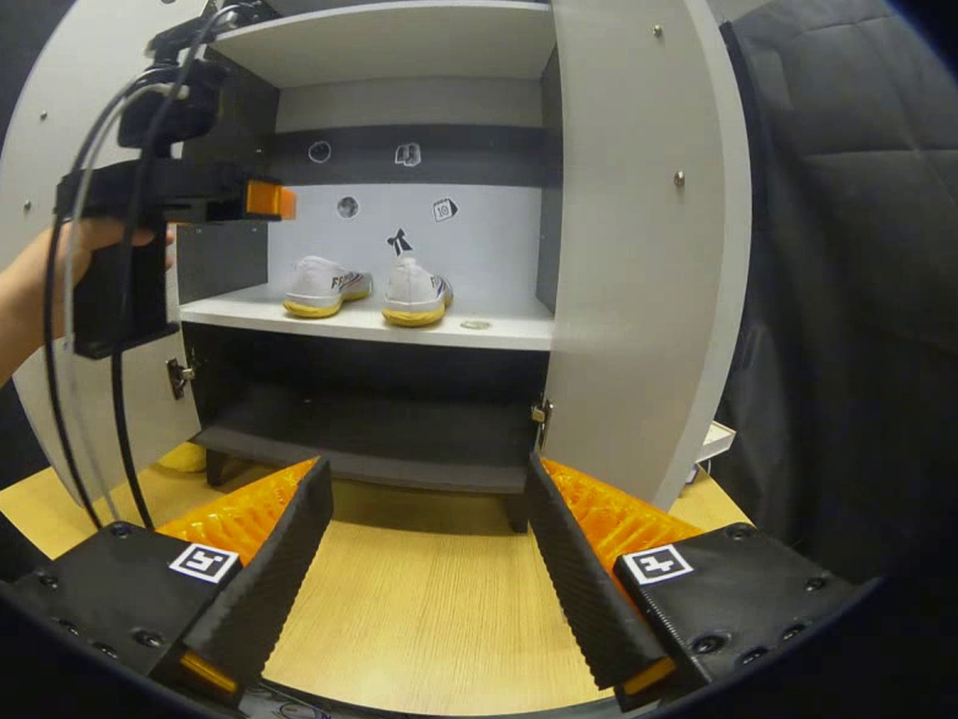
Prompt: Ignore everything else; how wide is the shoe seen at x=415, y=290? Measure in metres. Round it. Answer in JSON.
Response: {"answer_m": 0.07}

